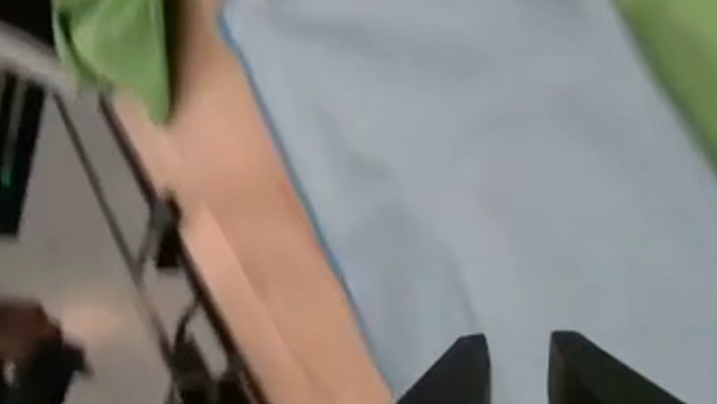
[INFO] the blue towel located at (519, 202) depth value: 28 centimeters
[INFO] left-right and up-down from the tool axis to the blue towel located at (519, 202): right: 2 centimeters, down: 3 centimeters
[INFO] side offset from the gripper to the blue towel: right: 2 centimeters
